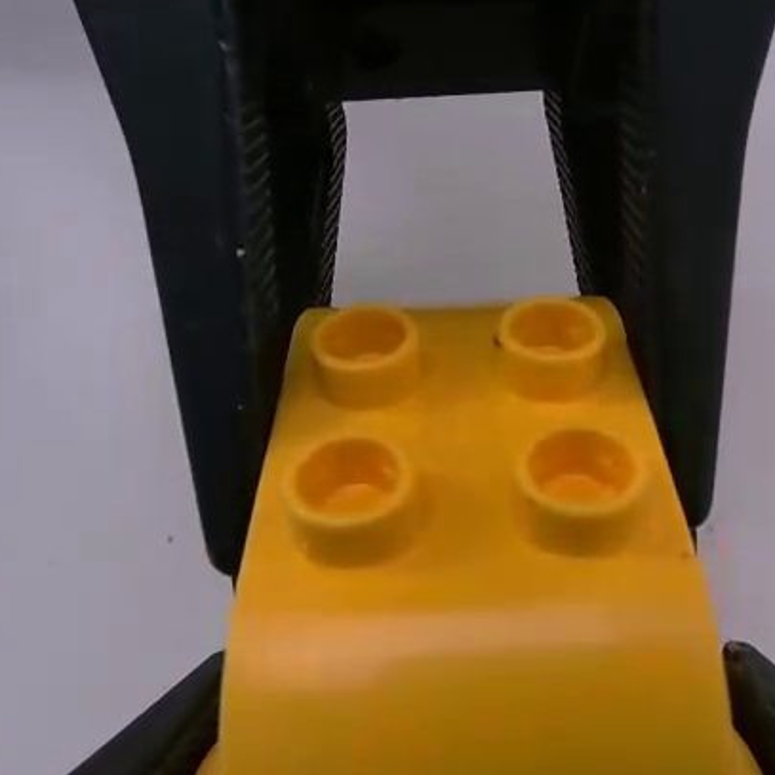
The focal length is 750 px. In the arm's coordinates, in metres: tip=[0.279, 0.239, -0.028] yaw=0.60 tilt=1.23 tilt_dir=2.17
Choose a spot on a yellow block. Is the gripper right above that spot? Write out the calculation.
Yellow block: at (476, 676)
Going straight down, the gripper lands at: (481, 691)
Gap right in the picture ≈ -0.001 m
Gap up in the picture ≈ -0.020 m
Picture right, in the arm's axes = (cos(yaw), sin(yaw)) = (cos(0.60), sin(0.60)) = (0.825, 0.565)
Picture up, in the arm's axes = (-sin(yaw), cos(yaw)) = (-0.565, 0.825)
Move = gap right × picture right + gap up × picture up = -0.001 × (0.825, 0.565) + (-0.020) × (-0.565, 0.825) = (0.010, -0.017) m
Target = tip + move = (0.279, 0.239) + (0.010, -0.017) = (0.289, 0.222) m
Distance to move = √(0.010² + (-0.017)²) = 0.01972 m
Lined up (within 0.02 m)? 0.01972 < 0.02, so yes
